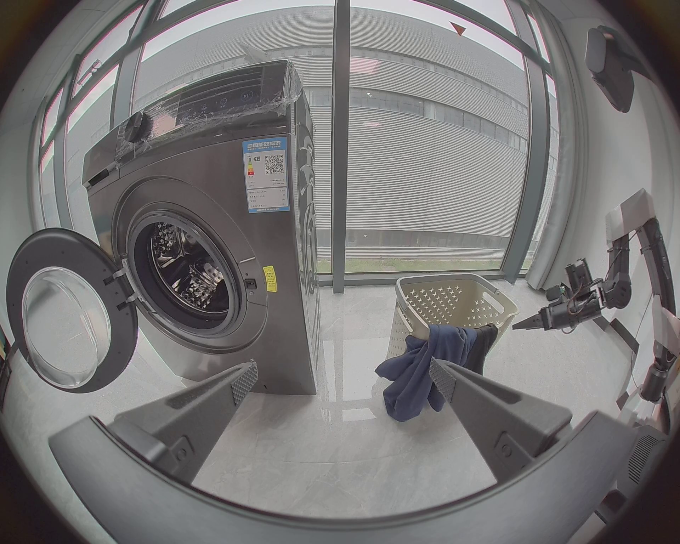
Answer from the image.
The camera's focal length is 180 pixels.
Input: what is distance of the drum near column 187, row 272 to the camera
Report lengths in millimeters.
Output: ~595 mm.
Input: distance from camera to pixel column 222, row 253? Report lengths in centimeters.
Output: ~30.6 cm.
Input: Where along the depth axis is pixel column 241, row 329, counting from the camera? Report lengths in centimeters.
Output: ~39.3 cm.
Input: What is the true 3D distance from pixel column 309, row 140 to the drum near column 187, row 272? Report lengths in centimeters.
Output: ~64.8 cm.
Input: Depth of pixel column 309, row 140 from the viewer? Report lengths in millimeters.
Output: ~375 mm.
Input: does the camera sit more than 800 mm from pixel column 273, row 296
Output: No.
